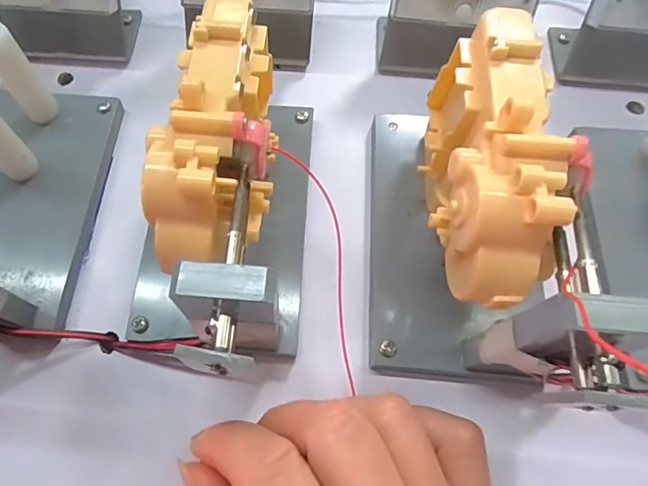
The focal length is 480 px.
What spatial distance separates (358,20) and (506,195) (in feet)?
0.547

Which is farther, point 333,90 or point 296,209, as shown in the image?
point 333,90

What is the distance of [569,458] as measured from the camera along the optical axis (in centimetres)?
19.6

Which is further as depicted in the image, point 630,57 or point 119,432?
point 630,57

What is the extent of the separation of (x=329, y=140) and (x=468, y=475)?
6.12 inches

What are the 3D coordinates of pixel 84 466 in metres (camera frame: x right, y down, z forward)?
(-0.091, 0.084, 0.175)

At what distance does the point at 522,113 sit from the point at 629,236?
108mm

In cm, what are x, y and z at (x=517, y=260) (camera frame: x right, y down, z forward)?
(5.7, 0.5, 15.1)

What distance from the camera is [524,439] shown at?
0.196 metres

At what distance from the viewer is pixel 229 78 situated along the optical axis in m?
0.153

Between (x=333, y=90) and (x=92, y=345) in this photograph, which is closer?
(x=92, y=345)

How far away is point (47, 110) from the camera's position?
0.705 ft

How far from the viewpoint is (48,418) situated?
0.179 meters

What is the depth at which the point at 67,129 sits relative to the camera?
22.2cm

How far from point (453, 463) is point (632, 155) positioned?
169mm

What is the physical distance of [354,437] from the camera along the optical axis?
147 millimetres

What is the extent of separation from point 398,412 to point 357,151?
131 mm

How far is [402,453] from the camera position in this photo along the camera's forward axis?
6.05 inches

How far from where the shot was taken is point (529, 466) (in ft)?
0.633

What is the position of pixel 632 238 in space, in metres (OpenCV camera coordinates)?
(0.131, -0.003, 0.222)

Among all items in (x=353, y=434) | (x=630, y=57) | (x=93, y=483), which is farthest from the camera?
(x=630, y=57)

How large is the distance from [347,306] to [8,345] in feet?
0.471

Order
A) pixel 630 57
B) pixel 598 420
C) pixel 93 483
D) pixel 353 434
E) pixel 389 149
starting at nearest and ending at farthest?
pixel 353 434
pixel 93 483
pixel 598 420
pixel 389 149
pixel 630 57
